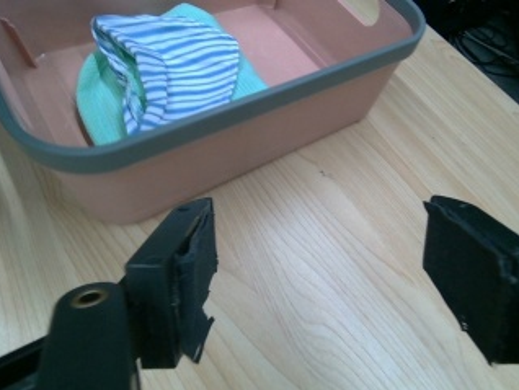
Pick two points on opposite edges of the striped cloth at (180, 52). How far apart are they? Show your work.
Real span ≈ 9.4 cm
Edges: (116, 75), (230, 36)
Span in the image = √((230 − 116)² + (75 − 36)²) = 120 px
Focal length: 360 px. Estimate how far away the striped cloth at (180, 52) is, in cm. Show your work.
Depth = focal length × real span ÷ span in the image = 360 × 9.4 ÷ 120 = 28.2 cm
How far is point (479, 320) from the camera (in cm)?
7.5
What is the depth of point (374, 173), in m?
0.291
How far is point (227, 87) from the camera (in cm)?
26.9
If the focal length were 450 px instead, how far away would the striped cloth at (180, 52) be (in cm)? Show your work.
Depth = focal length × real span ÷ span in the image = 450 × 9.4 ÷ 120 = 35.2 cm
